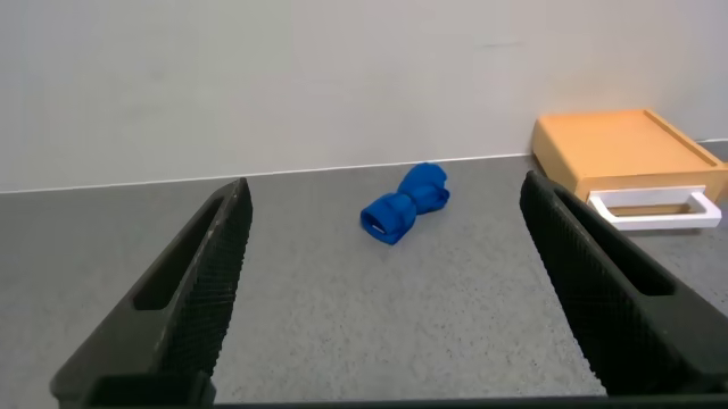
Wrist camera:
Estimate how far from the lens the drawer seen at <626, 150> is. In millimeters, please. No need to be exact. Answer in a sentence. Its depth is about 562 millimeters.
Depth-wise, which is further back, the surface at <432, 343> or the blue cloth seen at <405, 205>? Answer in a sentence. My answer is the blue cloth seen at <405, 205>.
What depth would a depth sensor at the camera report for the surface at <138, 28> in millimeters? No need to be exact. Answer in a sentence. It's 654 millimeters away.
More than 400 millimeters between the camera and the surface at <671, 148>? True or false? True
400 millimeters — is the surface at <73, 142> closer than that to the camera? True or false? False
